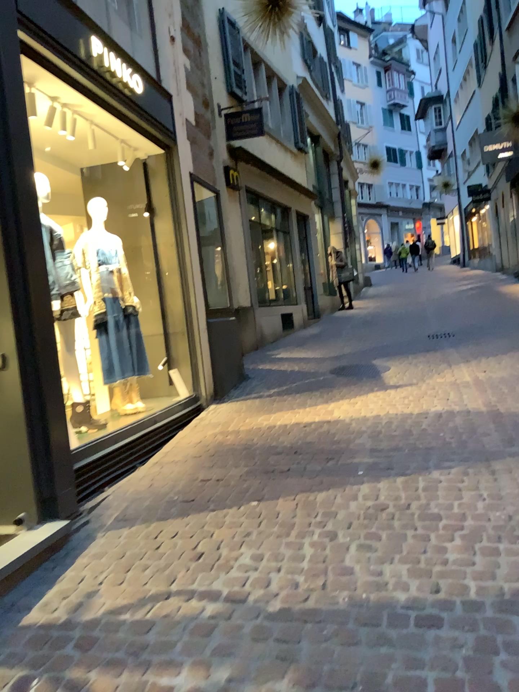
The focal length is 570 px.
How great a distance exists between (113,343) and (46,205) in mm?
1413

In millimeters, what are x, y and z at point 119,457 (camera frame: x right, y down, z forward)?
(-977, 830, 4020)

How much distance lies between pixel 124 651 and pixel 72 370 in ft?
6.81

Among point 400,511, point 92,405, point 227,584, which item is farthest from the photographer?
point 92,405

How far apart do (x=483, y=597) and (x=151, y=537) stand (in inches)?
63.0

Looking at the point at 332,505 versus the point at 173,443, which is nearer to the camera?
the point at 332,505

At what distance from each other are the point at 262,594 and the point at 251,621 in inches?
7.3

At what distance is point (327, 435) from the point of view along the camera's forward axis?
4.30 metres

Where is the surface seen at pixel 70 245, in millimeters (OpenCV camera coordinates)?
(-1402, -689, 4277)

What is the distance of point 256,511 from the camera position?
10.2 ft

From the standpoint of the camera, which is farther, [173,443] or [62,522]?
[173,443]

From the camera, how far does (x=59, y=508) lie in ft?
10.4

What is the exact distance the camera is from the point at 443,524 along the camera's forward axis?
2.71 metres

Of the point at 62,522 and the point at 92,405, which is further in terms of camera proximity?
the point at 92,405

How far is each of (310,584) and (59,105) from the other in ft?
12.0

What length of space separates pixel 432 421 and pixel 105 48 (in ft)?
12.4

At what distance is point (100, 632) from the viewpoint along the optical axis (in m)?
2.16

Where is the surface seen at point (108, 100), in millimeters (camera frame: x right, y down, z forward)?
(-1184, -1880, 4523)

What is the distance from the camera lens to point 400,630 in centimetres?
198

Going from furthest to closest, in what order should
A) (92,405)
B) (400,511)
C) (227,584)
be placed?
(92,405)
(400,511)
(227,584)

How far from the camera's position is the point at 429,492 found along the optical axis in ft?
10.1

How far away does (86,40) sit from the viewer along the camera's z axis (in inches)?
158

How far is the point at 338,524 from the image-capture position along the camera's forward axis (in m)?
2.86
